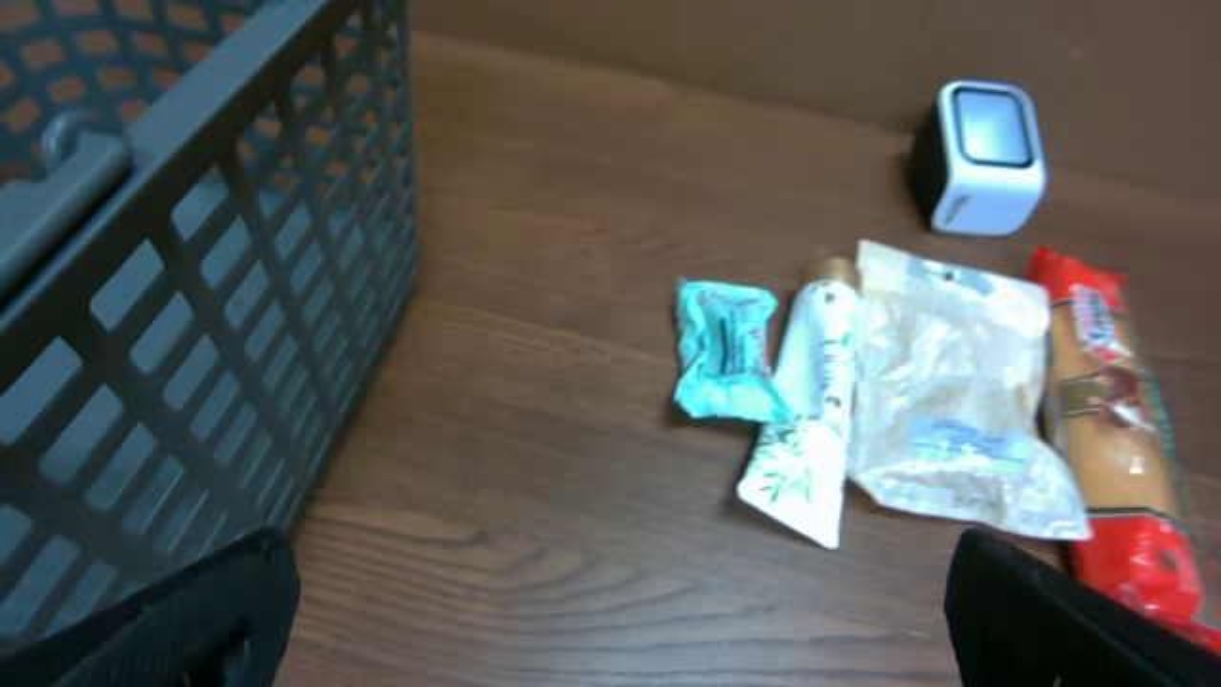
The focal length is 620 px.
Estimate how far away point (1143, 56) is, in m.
0.581
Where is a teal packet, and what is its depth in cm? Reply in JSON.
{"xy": [727, 390], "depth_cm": 41.8}
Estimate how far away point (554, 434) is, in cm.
41.9
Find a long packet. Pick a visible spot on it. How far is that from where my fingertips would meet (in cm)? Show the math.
Where the fingertips would meet: pixel (608, 564), depth ≈ 9.5 cm
Long packet: pixel (1103, 411), depth ≈ 42.7 cm
Forward = object depth - fingertip depth = 42.7 - 9.5 = 33.2 cm
Right of the fingertips ≈ 34.1 cm
Down from the fingertips ≈ 1.2 cm
Distance = √(forward² + right² + down²) = √(33.2² + 34.1² + 1.2²) = 47.6 cm
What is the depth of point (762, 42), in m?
0.654
